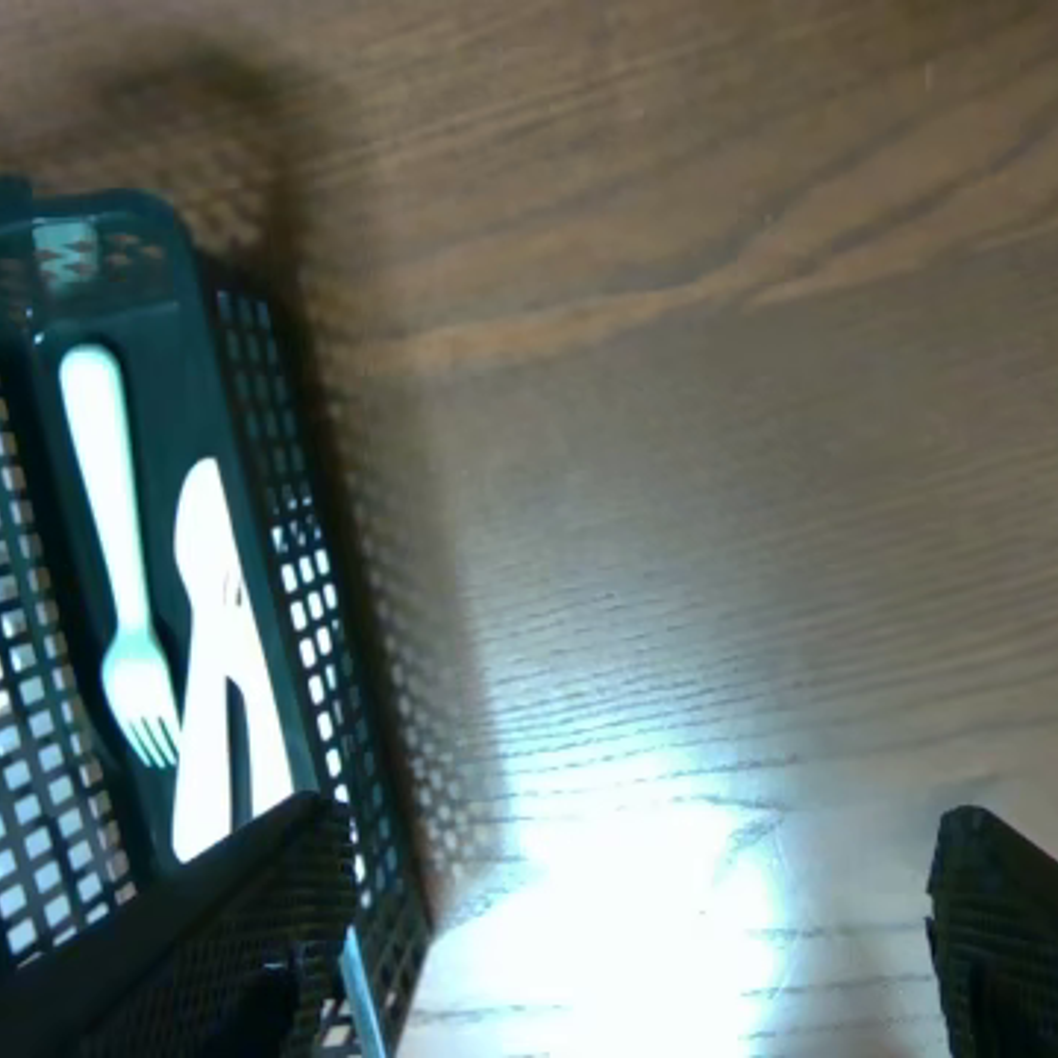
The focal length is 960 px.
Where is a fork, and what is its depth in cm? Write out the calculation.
Pixel: (136, 686)
Edges: (81, 345), (150, 765)
Apparent span = √((150 - 81)² + (765 - 345)²) = 426 px
True span ≈ 15.6 cm
Distance = focal length × true span / apparent span = 960 × 15.6 / 426 = 35.2 cm
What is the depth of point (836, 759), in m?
0.345
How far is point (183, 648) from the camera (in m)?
0.353
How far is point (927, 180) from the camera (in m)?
0.314
